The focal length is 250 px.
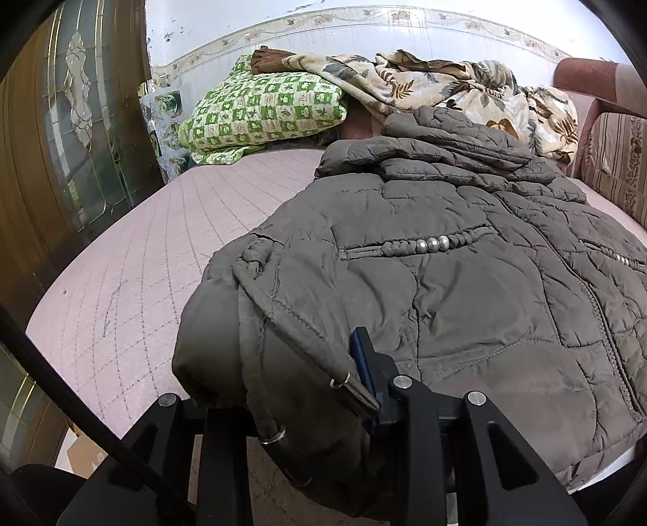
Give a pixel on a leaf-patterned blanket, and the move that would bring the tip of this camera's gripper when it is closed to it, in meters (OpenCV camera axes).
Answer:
(445,85), offset (0.353, -0.565, 0.373)

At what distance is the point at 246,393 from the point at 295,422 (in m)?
0.02

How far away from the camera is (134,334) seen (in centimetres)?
16.0

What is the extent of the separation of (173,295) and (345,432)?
0.19m

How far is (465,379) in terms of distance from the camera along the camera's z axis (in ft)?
0.28

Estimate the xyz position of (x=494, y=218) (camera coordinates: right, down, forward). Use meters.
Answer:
(0.160, -0.048, 0.188)

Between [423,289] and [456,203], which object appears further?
[456,203]

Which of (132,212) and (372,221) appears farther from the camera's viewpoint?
(132,212)

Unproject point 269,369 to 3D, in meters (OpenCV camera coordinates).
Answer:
(-0.015, 0.029, 0.068)

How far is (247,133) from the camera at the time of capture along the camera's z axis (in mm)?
593

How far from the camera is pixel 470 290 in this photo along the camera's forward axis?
0.409 feet

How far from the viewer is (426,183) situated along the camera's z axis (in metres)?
0.27

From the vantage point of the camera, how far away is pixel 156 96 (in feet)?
2.11

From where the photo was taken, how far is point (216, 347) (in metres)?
0.07

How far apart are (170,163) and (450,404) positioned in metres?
1.12

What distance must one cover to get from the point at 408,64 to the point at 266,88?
469 mm

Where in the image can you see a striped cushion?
[619, 162]

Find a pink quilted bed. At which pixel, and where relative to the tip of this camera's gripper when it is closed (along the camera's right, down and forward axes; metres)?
[134, 259], offset (-0.252, -0.049, 0.133)

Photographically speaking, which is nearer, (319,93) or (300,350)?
(300,350)

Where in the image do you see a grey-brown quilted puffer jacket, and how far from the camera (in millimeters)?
[445,259], 156 millimeters

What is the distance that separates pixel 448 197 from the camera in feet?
0.80

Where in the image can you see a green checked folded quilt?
(263, 109)
